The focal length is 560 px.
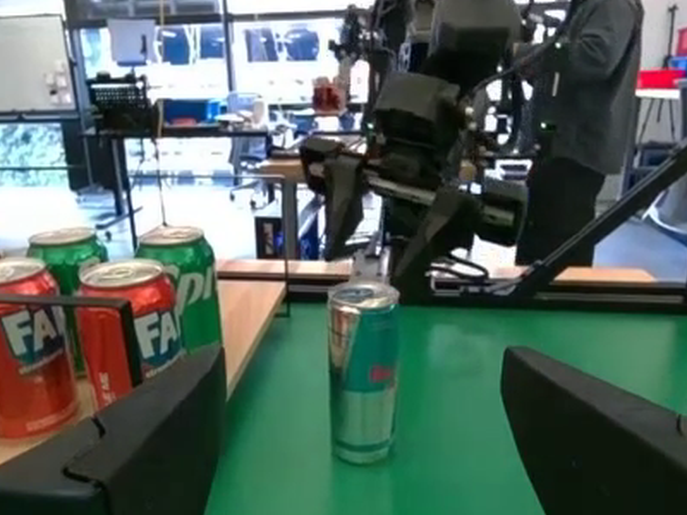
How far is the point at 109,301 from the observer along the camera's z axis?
0.28 metres

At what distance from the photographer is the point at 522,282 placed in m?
0.75

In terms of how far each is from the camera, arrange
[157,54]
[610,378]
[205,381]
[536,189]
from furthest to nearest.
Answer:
[157,54], [536,189], [610,378], [205,381]

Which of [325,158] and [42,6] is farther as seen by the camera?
[42,6]

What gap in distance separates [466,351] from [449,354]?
0.85 inches

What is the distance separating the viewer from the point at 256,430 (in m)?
0.49

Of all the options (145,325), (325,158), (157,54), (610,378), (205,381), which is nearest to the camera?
(205,381)

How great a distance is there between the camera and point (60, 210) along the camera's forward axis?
142.95 inches

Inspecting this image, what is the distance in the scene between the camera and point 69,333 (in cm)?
41.1

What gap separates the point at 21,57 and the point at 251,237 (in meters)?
1.98

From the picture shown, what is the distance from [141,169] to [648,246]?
3.19m

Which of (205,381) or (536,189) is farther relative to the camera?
(536,189)

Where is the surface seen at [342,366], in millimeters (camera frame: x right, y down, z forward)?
(-1, 83, 419)

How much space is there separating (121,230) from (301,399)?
330.1 centimetres

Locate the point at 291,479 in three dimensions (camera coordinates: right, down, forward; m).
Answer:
(-0.042, 0.175, 0.428)

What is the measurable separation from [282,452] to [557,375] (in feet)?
1.33

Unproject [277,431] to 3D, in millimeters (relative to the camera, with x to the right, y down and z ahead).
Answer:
(-60, 156, 488)

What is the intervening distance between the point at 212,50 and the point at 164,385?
4.10 metres

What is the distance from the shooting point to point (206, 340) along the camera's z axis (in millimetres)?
461

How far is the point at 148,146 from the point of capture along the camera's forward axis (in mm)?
3700

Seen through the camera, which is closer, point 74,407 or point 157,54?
point 74,407

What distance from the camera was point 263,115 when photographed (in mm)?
3504

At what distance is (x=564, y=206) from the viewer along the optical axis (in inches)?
69.14
